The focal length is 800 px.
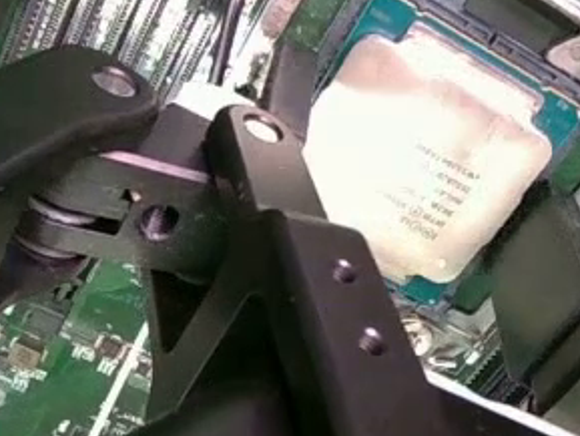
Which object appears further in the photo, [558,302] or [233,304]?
[558,302]

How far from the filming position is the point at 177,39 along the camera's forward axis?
5.85 inches

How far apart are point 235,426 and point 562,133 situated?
100mm

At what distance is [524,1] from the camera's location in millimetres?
138

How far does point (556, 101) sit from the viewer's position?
0.144 metres

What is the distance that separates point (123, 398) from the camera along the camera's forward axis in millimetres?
199

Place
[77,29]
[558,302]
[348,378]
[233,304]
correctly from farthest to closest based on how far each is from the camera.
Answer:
[77,29] > [558,302] > [233,304] > [348,378]

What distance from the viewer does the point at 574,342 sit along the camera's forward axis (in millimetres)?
117

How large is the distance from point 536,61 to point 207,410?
0.098 m

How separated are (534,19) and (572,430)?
0.076 metres

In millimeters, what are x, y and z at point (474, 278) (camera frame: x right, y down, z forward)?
(39, 13, 168)

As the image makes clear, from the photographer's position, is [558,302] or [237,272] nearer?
[237,272]

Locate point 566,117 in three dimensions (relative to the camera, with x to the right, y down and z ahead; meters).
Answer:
(0.052, -0.019, 0.145)

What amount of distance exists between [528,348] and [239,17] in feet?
0.253

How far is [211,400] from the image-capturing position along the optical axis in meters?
0.074

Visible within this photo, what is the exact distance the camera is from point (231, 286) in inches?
3.72

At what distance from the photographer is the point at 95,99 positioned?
0.100 metres

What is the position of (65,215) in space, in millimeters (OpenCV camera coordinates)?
(-28, 0, 104)

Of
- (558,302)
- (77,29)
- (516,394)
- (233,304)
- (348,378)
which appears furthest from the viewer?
(516,394)

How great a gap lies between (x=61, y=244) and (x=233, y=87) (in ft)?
0.190

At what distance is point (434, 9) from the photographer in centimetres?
13.9

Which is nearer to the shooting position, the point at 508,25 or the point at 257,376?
the point at 257,376

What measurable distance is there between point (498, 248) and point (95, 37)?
8.7 cm
